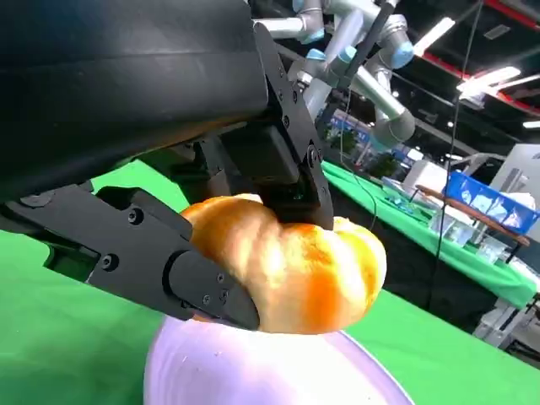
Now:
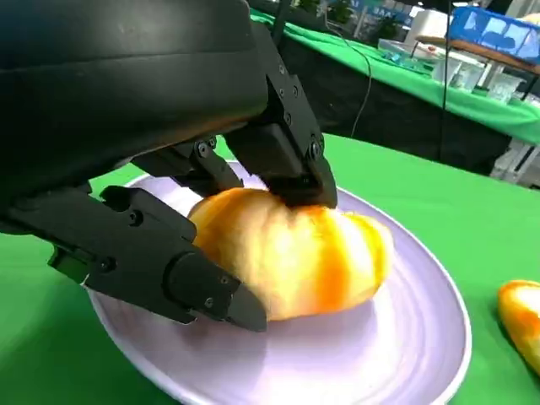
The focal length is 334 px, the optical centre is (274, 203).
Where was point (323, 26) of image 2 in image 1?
[338, 160]
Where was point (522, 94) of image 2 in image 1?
[507, 256]
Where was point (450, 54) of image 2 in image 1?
[446, 210]
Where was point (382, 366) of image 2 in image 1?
out of view
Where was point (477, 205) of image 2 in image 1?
[468, 369]
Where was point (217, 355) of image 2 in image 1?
out of view
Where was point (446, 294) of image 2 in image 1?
out of view
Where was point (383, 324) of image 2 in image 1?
out of view
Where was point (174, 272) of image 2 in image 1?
on the gripper
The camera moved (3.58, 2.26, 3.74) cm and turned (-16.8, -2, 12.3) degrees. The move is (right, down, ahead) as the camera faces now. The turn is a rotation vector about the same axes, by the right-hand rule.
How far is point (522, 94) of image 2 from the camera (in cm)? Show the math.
Match in image 1: (507, 256)
Lens distortion: small
With the camera's turn undone = (507, 256) rotated by (16.8, 2, -12.3) degrees = (525, 103)
Parallax in y = 103 - 94 = 9 px, too small to triangulate
Depth: about 84.8 cm
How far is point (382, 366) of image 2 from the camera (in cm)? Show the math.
Match in image 1: out of view, so can't triangulate
Depth: about 15.4 cm
